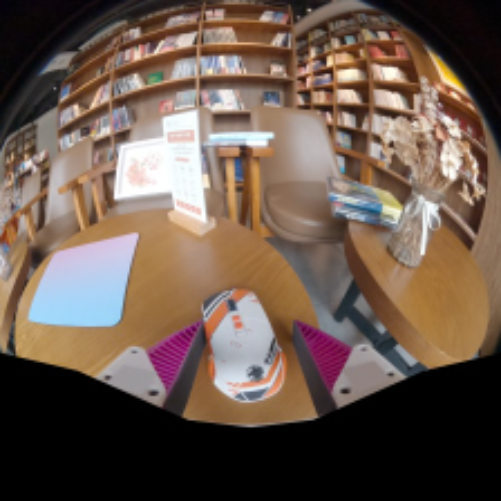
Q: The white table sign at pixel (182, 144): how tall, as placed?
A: 7.9 in
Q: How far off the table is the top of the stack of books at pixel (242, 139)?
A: 5.4 in
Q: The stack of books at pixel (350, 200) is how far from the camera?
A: 15.4 in
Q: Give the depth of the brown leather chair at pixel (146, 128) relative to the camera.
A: 28.6 in
